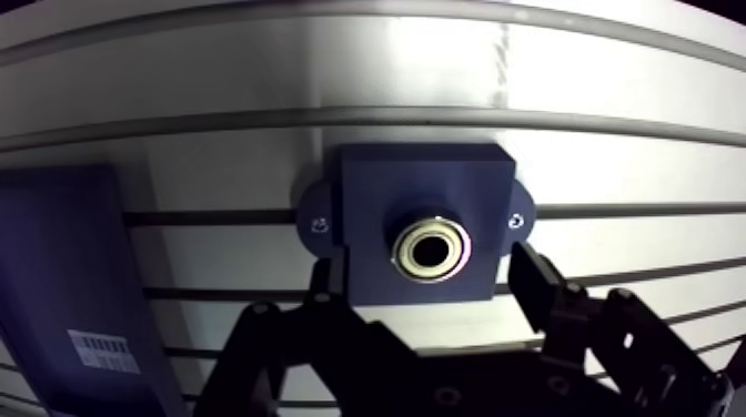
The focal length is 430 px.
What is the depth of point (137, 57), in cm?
16.9
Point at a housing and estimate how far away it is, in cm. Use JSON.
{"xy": [371, 189], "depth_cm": 17.7}
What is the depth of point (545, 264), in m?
0.150
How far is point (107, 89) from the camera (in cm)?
17.4
